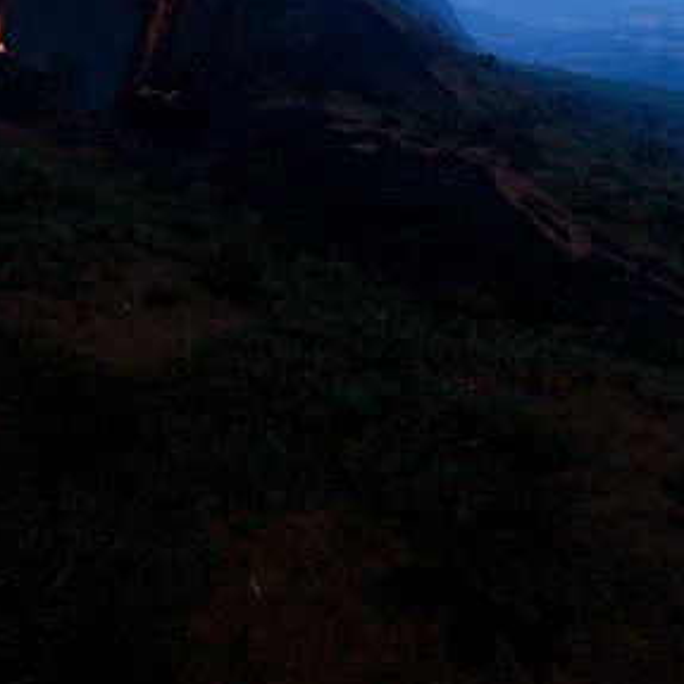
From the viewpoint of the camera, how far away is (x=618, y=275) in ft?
34.7

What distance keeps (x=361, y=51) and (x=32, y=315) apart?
16.4 m

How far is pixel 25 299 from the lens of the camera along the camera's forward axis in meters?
4.54

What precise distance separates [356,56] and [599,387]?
13.7 meters

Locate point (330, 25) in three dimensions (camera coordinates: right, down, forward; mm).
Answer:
(-282, -8041, 18643)

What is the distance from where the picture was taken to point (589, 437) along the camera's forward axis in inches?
232

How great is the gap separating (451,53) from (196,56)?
873 centimetres

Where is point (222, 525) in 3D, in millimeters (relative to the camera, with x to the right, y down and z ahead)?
(-449, 655, 2873)

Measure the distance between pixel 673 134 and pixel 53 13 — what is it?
2888 cm

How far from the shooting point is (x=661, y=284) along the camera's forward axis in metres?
10.9

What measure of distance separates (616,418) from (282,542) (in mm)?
4170

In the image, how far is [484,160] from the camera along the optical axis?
39.6 ft

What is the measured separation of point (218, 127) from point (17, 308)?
11197 mm

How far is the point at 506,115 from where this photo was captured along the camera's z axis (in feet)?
60.4

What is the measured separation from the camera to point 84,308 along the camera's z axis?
4.87m

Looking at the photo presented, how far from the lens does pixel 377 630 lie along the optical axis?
106 inches

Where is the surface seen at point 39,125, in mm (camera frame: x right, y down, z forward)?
(-5812, -4142, 13560)

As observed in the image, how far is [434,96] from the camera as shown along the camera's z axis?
60.8ft
